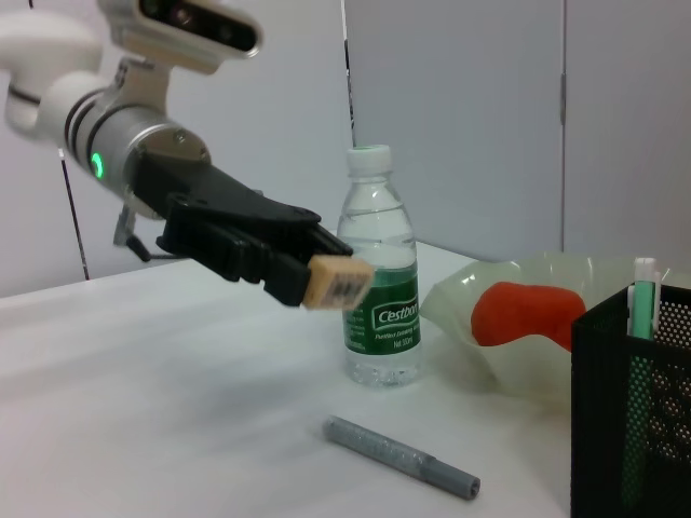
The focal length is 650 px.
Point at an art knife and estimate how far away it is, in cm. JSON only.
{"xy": [402, 459], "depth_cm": 38.3}
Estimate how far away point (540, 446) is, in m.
0.402
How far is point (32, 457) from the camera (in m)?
0.440
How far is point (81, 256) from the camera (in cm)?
86.4
